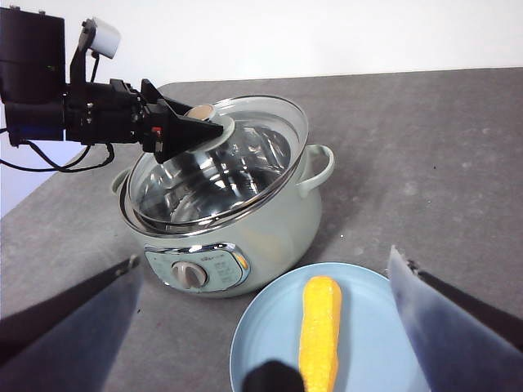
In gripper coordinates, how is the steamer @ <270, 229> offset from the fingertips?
0.3 cm right / 10.7 cm down / 24.2 cm forward
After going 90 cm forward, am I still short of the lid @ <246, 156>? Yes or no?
no
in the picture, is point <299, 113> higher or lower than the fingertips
higher
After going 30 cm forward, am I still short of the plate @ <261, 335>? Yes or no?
no
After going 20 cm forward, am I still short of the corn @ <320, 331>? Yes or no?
no
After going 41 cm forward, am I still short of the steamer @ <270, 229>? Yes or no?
no
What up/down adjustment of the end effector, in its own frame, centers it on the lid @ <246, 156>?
7.5 cm down
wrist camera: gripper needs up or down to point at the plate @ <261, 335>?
down
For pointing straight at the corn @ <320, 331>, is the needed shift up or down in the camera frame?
down
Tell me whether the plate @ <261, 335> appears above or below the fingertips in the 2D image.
below
